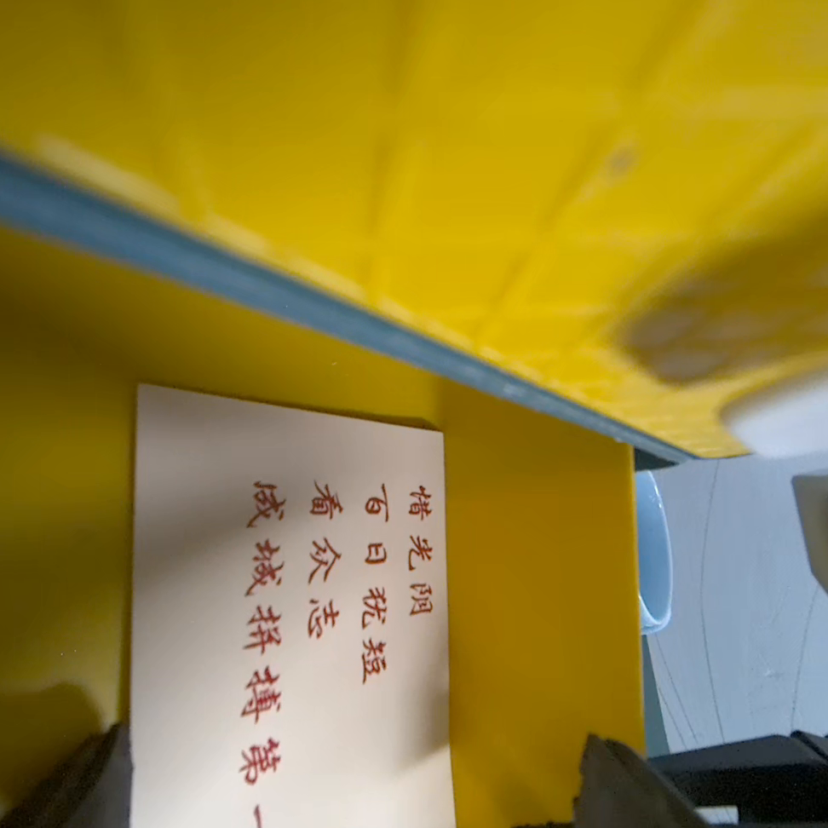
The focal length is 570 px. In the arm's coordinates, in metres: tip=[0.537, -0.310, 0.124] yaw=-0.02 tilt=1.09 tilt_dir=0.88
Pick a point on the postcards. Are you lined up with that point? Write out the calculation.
Postcards: pixel (294, 612)
Spot straight below the gripper: (248, 755)
Gap right in the picture ≈ 0.007 m
Gap up in the picture ≈ 0.025 m
Picture right, in the arm's axes = (cos(yaw), sin(yaw)) = (cos(-0.02), sin(-0.02)) = (1.000, -0.020)
Picture up, in the arm's axes = (-sin(yaw), cos(yaw)) = (0.020, 1.000)
Move = gap right × picture right + gap up × picture up = 0.007 × (1.000, -0.020) + 0.025 × (0.020, 1.000) = (0.007, 0.025) m
Goal = tip + move = (0.537, -0.310) + (0.007, 0.025) = (0.544, -0.285) m
Distance to move = √(0.007² + 0.025²) = 0.026 m
Lined up (within 0.02 m)? 0.026 ≥ 0.02, so no
